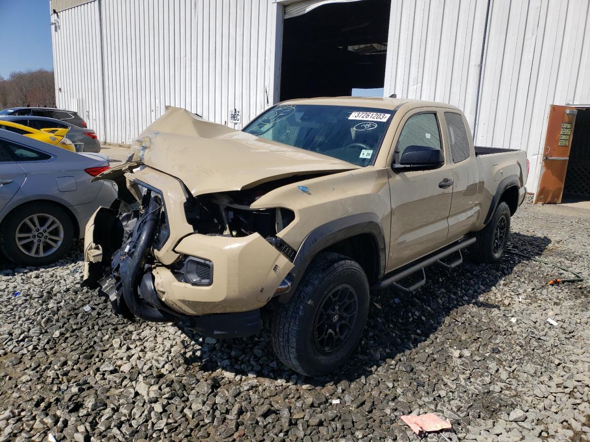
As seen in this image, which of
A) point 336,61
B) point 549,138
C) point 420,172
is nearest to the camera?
point 420,172

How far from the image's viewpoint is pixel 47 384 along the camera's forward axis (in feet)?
9.60

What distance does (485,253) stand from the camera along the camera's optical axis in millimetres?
5453

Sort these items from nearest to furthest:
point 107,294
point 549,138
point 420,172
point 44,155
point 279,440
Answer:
point 279,440, point 107,294, point 420,172, point 44,155, point 549,138

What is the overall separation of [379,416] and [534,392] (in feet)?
4.02

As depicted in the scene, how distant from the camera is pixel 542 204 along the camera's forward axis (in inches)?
414

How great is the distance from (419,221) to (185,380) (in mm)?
2279

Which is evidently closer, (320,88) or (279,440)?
(279,440)

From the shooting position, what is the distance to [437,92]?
36.7 ft

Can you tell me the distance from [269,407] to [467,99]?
10.1 m

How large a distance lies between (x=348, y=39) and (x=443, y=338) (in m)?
18.1

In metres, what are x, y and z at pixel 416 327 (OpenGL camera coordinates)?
(1.10, -0.96, -3.95)

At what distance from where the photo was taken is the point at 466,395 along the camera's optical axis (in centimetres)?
307

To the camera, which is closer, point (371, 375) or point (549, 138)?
point (371, 375)

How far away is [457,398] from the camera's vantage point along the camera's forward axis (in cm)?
302

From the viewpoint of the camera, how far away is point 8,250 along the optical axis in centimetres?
464

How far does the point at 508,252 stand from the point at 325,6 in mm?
10225

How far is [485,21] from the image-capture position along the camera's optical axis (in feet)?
34.0

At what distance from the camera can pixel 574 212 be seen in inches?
386

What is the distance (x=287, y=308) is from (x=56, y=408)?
155cm

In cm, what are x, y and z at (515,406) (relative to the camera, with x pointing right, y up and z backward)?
(150, -126, -298)

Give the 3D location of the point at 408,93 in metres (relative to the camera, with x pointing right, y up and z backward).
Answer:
(2.99, 3.36, -11.55)

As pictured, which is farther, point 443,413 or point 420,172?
point 420,172
